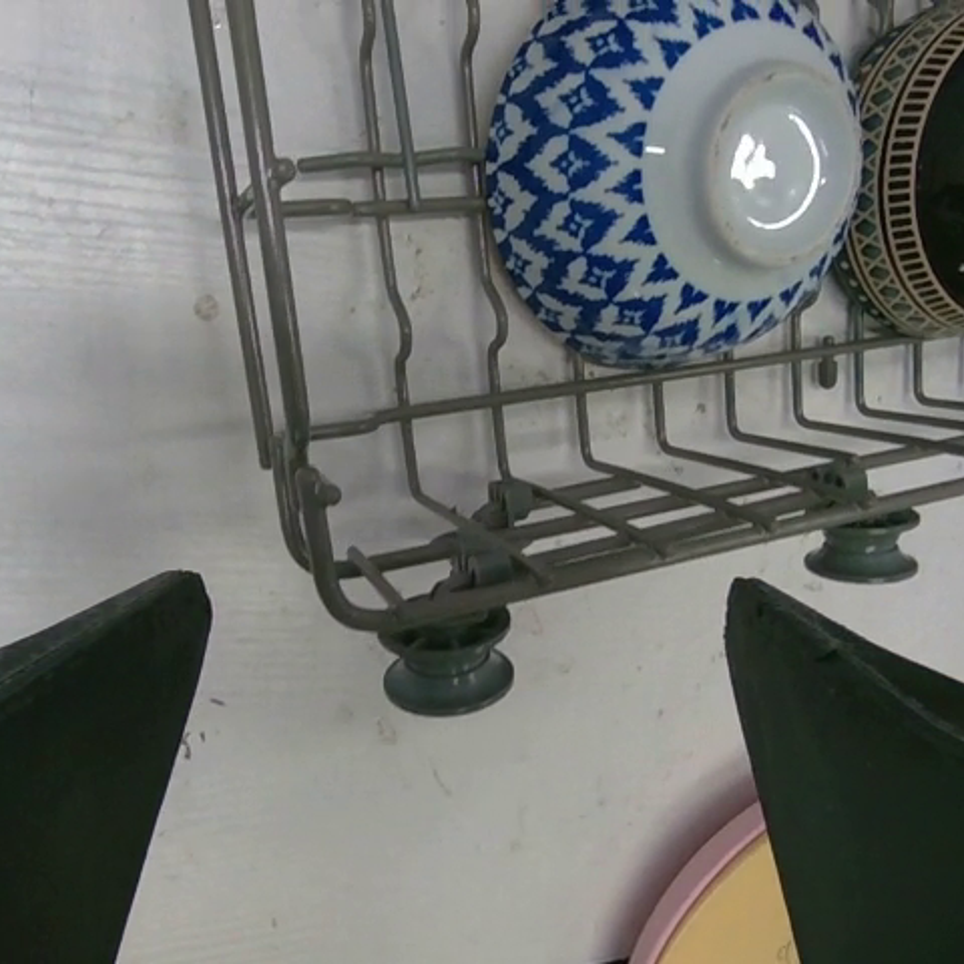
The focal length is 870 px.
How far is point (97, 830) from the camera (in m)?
0.109
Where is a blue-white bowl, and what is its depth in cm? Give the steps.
Location: (671, 145)
Edges: (489, 183), (856, 183)
Span in the image = 856 - 489 = 367 px
Physical span ~ 9.8 cm
Distance = focal length * physical span / span in the image = 870 * 9.8 / 367 = 23.2 cm
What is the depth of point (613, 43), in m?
0.218
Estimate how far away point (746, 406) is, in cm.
31.4
